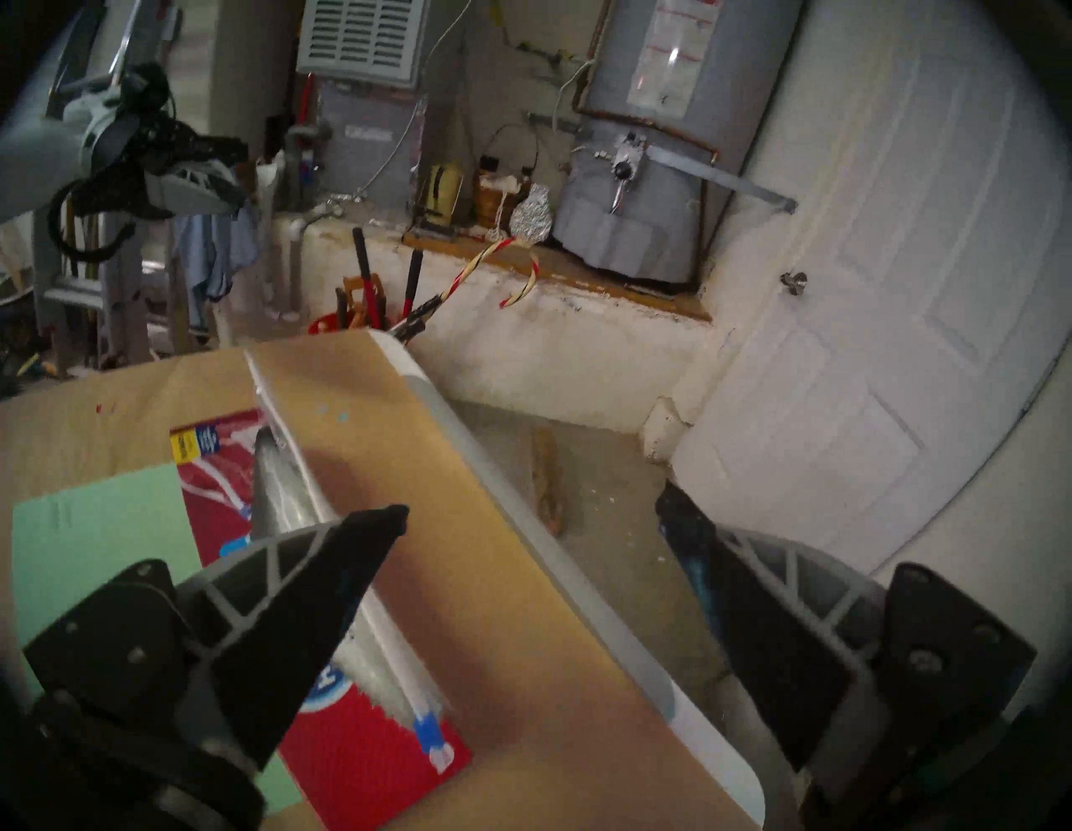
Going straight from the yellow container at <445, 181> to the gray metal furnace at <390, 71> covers 17 in.
